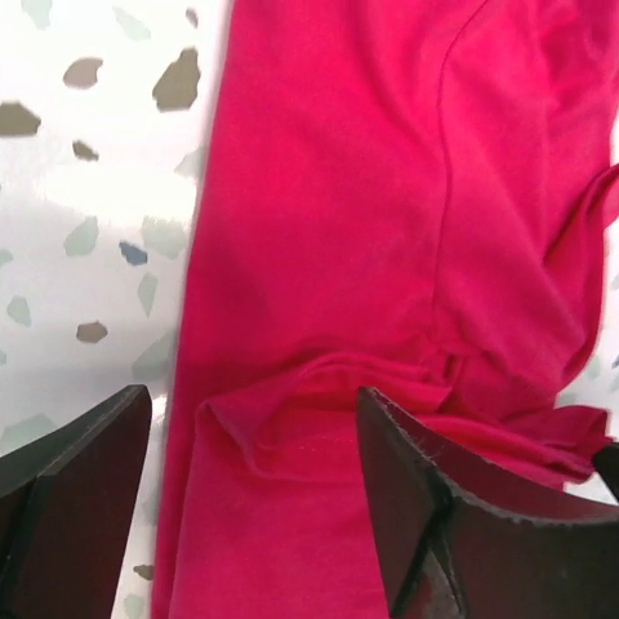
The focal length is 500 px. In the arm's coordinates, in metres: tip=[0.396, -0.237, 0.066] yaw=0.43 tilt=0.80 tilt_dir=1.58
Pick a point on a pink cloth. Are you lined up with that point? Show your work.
Pink cloth: at (415, 192)
Spot straight below the gripper: (206, 362)
Gap right in the image ≈ 0.085 m
Gap up in the image ≈ 0.066 m
Image right, in the arm's axes = (cos(yaw), sin(yaw)) = (cos(0.43), sin(0.43)) = (0.909, 0.417)
Image up, in the arm's axes = (-sin(yaw), cos(yaw)) = (-0.417, 0.909)
Move = gap right · image right + gap up · image up = 0.085 · (0.909, 0.417) + 0.066 · (-0.417, 0.909) = (0.050, 0.095) m
Goal = tip + move = (0.396, -0.237) + (0.050, 0.095) = (0.446, -0.142) m
Length of the move = √(0.050² + 0.095²) = 0.107 m
Lined up (within 0.02 m)? 0.107 ≥ 0.02, so no
